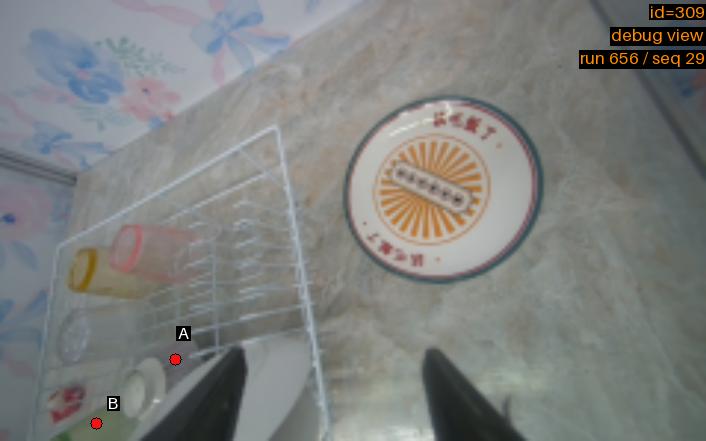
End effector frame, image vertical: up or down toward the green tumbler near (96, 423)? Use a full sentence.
Aiming the end effector at the green tumbler near (96, 423) requires, in the camera image, a move down.

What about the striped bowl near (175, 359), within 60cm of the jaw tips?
yes

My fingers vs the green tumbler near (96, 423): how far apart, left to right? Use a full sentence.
Measured left/right from the fingertips, the green tumbler near (96, 423) sits 29.7cm to the left.

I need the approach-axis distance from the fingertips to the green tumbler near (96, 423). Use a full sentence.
The remaining forward travel before the fingers are even with the green tumbler near (96, 423) is 11.1cm.

